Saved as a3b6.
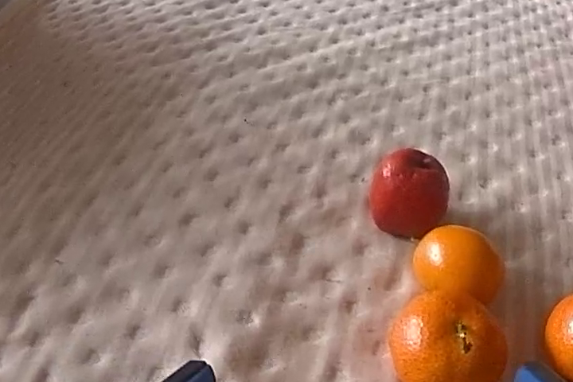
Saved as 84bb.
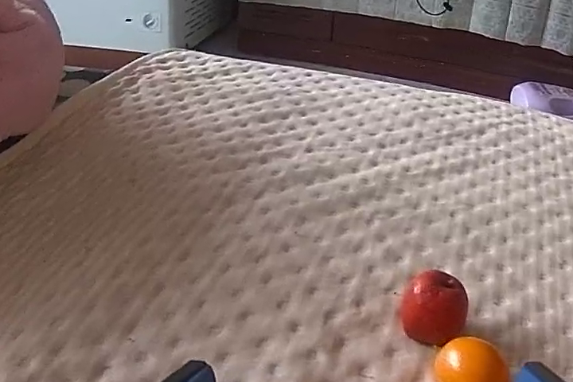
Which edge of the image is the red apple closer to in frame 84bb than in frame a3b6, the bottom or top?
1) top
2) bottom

2

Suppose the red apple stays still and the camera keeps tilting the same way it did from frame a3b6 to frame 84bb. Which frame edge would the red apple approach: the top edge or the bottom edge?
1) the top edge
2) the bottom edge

2

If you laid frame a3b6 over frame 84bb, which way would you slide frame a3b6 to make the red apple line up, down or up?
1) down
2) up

1

